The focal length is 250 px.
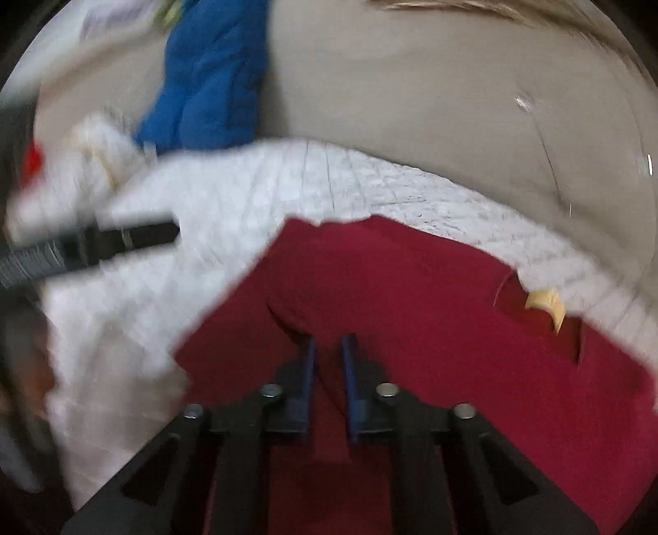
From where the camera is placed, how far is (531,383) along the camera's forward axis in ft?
0.311

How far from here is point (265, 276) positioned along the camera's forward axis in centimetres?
15.2

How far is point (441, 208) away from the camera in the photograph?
229 mm

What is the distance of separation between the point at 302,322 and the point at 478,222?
0.196 meters

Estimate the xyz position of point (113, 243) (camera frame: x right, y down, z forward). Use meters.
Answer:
(-0.100, -0.015, 0.085)

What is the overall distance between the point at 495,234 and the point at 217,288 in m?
0.253

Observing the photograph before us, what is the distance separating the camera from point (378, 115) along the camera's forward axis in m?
0.303

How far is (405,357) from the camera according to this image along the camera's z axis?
0.113 m

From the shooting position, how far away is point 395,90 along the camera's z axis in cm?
26.2

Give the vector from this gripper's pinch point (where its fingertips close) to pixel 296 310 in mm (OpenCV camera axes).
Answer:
(-19, -18, 2)

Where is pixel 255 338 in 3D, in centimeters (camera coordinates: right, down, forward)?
(-4.0, 3.4, 13.0)

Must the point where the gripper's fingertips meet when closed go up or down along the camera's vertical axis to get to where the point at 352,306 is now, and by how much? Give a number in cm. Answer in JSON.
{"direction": "up", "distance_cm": 2.0}

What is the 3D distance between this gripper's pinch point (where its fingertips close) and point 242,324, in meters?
0.052

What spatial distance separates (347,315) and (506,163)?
9.94 inches

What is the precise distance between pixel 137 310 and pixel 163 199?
22.1cm

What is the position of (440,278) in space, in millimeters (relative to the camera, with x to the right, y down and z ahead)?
(68, 2, 146)

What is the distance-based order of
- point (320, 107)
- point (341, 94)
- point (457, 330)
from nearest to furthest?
point (457, 330)
point (341, 94)
point (320, 107)

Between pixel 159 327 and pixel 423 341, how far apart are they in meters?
0.196

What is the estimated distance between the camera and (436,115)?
24.4 centimetres

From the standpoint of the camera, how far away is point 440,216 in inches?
8.68

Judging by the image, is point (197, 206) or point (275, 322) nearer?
point (275, 322)

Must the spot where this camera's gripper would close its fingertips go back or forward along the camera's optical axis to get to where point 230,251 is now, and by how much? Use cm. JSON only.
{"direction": "forward", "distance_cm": 9.2}

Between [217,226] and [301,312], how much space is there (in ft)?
0.578

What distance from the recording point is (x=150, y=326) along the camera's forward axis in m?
0.172

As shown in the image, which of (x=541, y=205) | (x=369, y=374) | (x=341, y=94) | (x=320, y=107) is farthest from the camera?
(x=320, y=107)

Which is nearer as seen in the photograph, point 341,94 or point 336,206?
point 336,206

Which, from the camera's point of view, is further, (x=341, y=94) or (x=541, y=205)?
(x=341, y=94)
